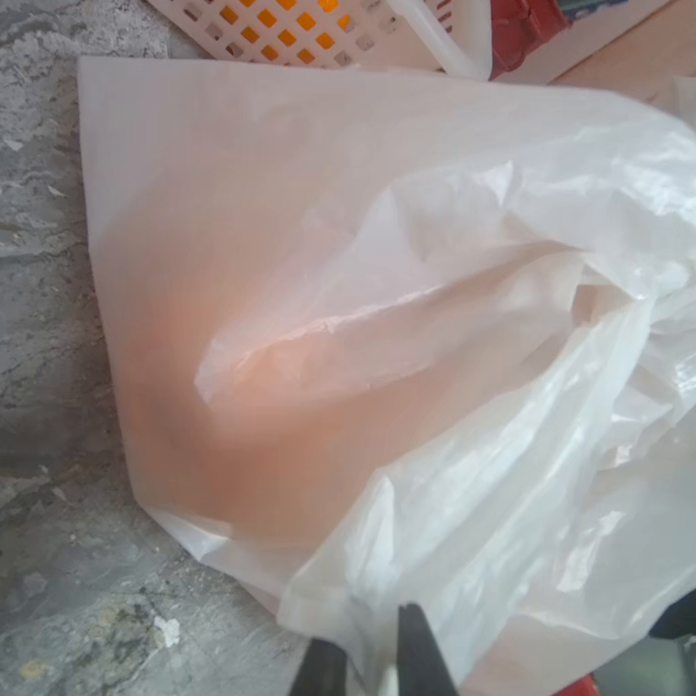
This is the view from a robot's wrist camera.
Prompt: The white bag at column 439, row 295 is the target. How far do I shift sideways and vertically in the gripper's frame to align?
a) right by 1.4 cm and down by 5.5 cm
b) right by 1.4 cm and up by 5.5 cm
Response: b

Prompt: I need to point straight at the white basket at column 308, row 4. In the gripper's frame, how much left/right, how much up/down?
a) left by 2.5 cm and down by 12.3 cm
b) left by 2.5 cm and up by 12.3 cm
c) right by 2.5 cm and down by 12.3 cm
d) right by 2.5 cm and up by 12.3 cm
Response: b

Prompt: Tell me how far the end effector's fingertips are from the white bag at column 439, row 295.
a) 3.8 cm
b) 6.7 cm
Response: b

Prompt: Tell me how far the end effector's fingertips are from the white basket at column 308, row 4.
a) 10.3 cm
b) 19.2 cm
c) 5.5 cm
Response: b

